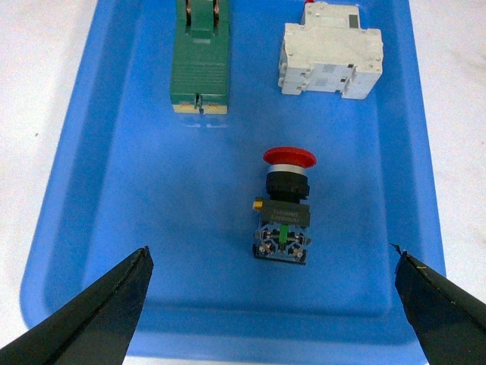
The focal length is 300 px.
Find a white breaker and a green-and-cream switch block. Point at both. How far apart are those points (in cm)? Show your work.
White breaker: pixel (330, 60), depth ≈ 22.6 cm
Green-and-cream switch block: pixel (200, 65), depth ≈ 23.0 cm
Gap in the image plane ≈ 9.8 cm
Depth gap = 23.0 - 22.6 = 0.4 cm
Distance = √(gap in the image plane² + depth gap²) = √(9.8² + 0.4²) = 9.8 cm
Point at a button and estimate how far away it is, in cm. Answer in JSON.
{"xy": [285, 212], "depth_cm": 19.3}
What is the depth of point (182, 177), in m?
0.23
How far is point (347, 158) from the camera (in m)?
0.24
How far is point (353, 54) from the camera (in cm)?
22.8
